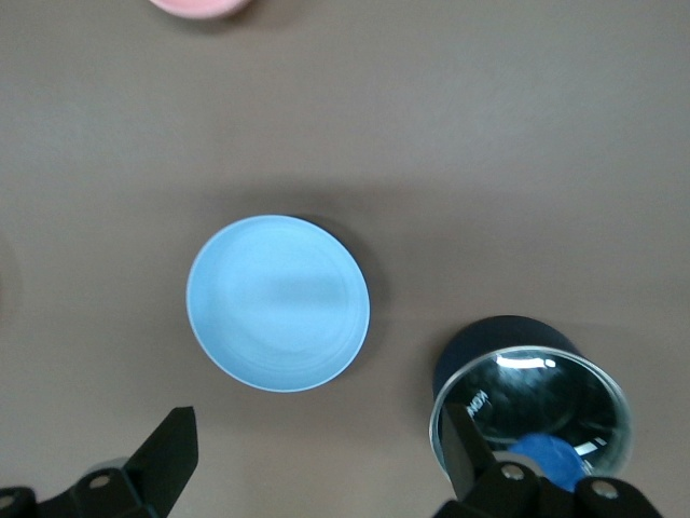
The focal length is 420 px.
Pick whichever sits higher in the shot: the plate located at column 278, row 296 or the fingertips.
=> The plate located at column 278, row 296
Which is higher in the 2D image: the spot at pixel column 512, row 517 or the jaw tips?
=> The jaw tips
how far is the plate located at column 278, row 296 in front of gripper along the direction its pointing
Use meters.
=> 0.303 metres
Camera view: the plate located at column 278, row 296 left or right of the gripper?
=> Left
